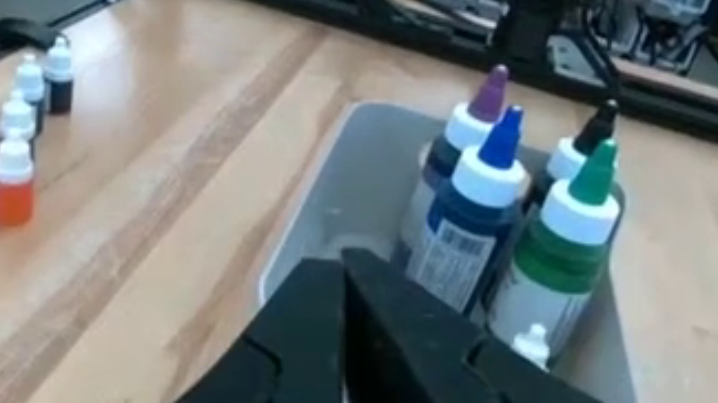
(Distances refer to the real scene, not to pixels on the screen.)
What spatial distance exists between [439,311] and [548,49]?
0.656 m

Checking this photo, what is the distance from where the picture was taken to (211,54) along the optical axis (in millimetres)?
573

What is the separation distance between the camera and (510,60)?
685mm

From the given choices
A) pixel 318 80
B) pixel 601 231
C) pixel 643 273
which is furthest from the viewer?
pixel 318 80

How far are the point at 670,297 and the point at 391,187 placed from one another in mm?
183

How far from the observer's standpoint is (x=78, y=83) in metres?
0.473

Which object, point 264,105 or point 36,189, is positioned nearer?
point 36,189

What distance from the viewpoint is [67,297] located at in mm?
309

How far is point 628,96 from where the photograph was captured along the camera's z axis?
27.00 inches

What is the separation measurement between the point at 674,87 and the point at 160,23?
1.644ft

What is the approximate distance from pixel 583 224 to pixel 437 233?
61 mm

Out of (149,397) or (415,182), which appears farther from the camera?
(415,182)

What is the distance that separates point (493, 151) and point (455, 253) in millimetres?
48

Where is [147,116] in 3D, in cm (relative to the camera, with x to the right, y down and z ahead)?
(-14.1, -5.7, 46.0)

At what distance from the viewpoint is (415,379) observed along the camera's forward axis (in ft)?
0.230

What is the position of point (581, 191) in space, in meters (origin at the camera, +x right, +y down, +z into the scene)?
(0.087, -0.005, 0.299)

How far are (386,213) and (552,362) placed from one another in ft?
0.377

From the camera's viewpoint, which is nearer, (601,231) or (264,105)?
(601,231)

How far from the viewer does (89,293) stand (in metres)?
0.316

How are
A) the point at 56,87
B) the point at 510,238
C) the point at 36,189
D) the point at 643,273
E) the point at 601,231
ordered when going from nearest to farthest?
the point at 601,231 < the point at 510,238 < the point at 36,189 < the point at 56,87 < the point at 643,273

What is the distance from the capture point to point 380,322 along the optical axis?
0.270 feet

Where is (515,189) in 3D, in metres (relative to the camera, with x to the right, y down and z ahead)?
(0.064, -0.006, 0.310)

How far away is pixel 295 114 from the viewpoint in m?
0.520
